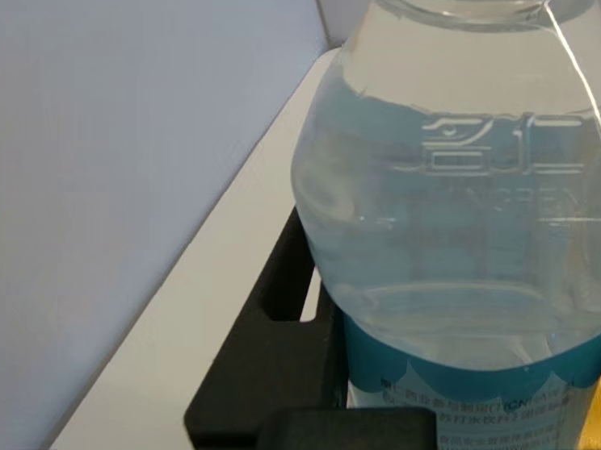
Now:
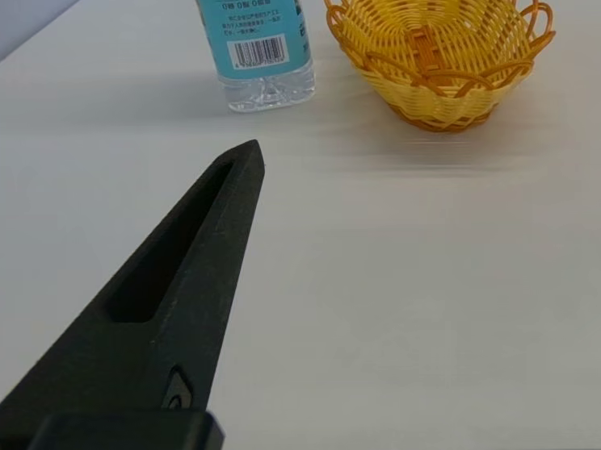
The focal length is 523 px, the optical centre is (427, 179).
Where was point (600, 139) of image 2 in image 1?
out of view
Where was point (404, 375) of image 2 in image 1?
out of view
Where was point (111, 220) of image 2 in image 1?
out of view
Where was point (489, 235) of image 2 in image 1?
out of view
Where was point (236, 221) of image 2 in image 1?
on the gripper
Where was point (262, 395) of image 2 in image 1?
out of view
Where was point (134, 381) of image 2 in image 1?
on the gripper
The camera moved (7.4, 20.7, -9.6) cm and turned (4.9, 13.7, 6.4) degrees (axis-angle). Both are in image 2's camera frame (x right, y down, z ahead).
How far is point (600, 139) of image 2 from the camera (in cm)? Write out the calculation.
Match in image 1: out of view, so can't triangulate
Estimated depth ≈ 29.2 cm
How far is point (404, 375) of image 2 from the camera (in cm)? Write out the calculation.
Match in image 1: out of view, so can't triangulate
Estimated depth ≈ 18.8 cm
